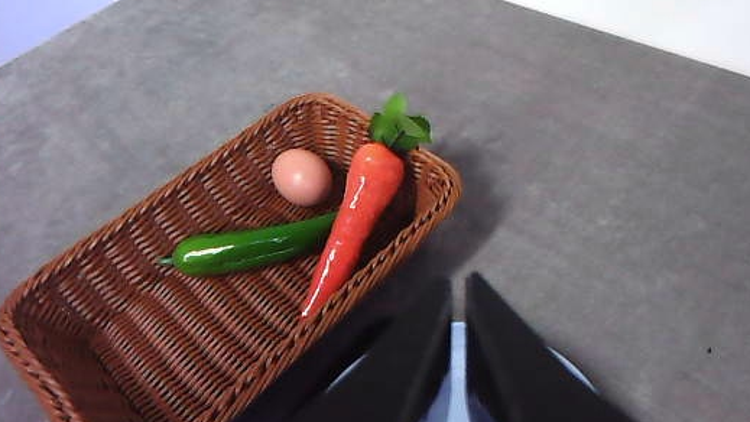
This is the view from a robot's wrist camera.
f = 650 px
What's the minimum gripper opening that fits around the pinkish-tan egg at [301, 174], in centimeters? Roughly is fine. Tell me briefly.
The pinkish-tan egg at [301, 174] is approximately 5 centimeters in width.
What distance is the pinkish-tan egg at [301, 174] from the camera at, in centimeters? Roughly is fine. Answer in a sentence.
The z-distance from the camera to the pinkish-tan egg at [301, 174] is 53 centimeters.
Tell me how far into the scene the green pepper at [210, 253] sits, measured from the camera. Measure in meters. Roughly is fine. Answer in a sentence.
From the viewpoint of this photo, the green pepper at [210, 253] is 0.48 meters away.
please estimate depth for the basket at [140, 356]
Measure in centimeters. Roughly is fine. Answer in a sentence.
From where the picture was taken, the basket at [140, 356] is about 46 centimeters away.
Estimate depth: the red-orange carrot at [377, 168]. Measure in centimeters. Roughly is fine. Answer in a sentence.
In this image, the depth of the red-orange carrot at [377, 168] is roughly 49 centimeters.
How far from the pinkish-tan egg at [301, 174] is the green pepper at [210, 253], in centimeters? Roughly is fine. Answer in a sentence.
Taking depth into account, the green pepper at [210, 253] and the pinkish-tan egg at [301, 174] are 9 centimeters apart.
